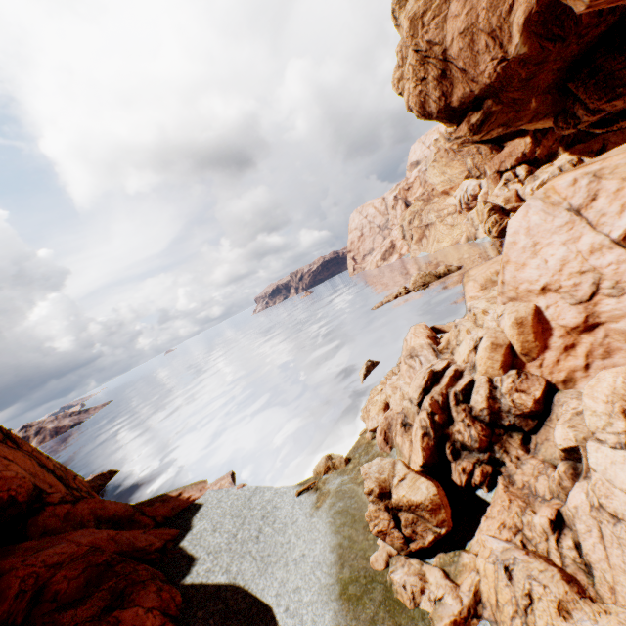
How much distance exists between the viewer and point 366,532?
13586 mm

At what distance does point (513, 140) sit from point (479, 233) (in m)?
20.6

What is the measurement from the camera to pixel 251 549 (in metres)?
15.6

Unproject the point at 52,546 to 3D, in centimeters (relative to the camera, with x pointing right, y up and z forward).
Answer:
(-1276, -1142, 1532)

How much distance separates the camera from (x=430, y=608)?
1002 centimetres

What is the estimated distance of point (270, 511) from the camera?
723 inches

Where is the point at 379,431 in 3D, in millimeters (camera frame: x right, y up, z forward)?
(3836, -6906, 18188)

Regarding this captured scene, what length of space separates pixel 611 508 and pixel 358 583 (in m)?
8.71

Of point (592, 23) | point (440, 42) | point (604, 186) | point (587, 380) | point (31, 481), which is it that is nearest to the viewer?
point (604, 186)

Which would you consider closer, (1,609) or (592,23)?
(1,609)

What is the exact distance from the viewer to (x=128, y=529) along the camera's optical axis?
20.3 m

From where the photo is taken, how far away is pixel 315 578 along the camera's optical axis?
12547mm

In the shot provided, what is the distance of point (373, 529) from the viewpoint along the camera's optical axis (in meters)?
12.5

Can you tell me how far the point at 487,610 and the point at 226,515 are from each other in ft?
50.1

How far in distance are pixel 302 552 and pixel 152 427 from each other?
5124 cm

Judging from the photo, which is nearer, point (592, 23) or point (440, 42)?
point (592, 23)

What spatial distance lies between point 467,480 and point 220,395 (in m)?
47.0

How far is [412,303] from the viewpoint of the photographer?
49250 mm

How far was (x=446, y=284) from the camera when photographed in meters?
50.4

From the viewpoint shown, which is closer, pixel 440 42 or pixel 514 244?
pixel 514 244

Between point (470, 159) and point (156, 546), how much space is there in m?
93.7

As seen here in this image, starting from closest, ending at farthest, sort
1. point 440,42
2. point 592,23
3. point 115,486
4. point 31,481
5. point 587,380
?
1. point 587,380
2. point 31,481
3. point 592,23
4. point 440,42
5. point 115,486

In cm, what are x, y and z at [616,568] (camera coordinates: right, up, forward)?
(734, -618, 757)
